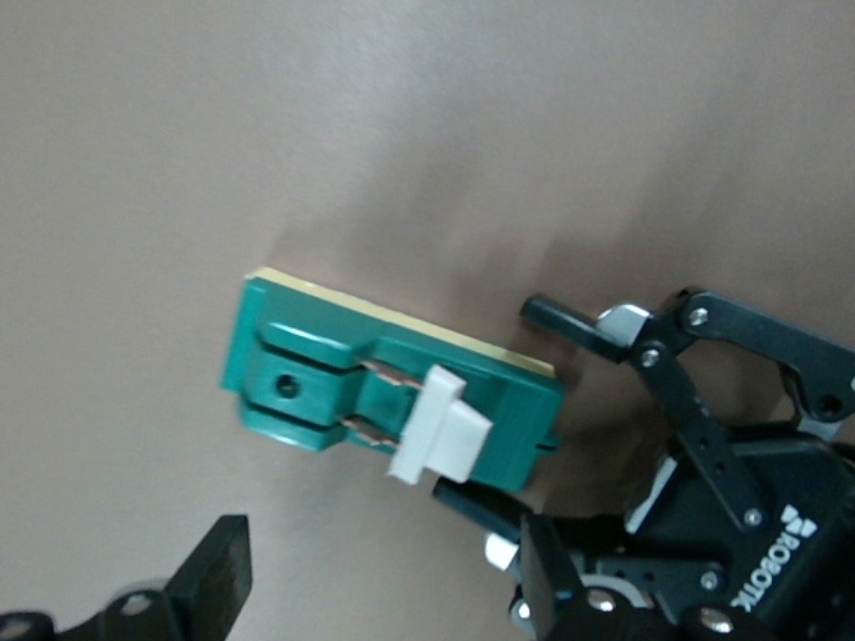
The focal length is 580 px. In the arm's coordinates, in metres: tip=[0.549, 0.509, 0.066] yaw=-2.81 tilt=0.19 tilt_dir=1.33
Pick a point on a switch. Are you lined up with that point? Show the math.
Switch: at (388, 377)
Going straight down, the gripper lands at: (410, 430)
Error right in the picture: about -0.002 m
Error up in the picture: about 0.038 m
Picture right, in the arm's axes = (cos(yaw), sin(yaw)) = (cos(-2.81), sin(-2.81)) = (-0.946, -0.326)
Picture up, in the arm's axes = (-sin(yaw), cos(yaw)) = (0.326, -0.946)
Move = error right * picture right + error up * picture up = -0.002 * (-0.946, -0.326) + 0.038 * (0.326, -0.946) = (0.014, -0.035) m
New position = tip + move = (0.549, 0.509) + (0.014, -0.035) = (0.563, 0.474) m
Length of the move = sqrt(0.014^2 + (-0.035)^2) = 0.038 m
Lined up (within 0.02 m)? 0.038 >= 0.02, so no
